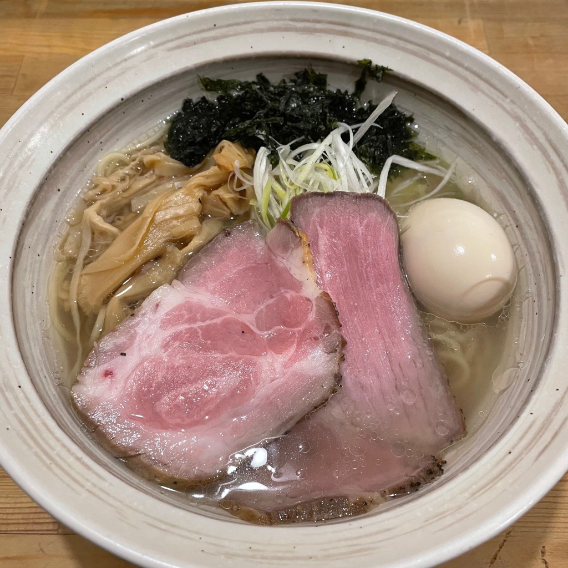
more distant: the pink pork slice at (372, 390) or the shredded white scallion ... The shredded white scallion
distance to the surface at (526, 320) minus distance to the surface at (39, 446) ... 1.7 inches
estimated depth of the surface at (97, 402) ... 8.6 inches
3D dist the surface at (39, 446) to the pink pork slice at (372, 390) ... 4.5 inches
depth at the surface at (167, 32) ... 10.0 inches
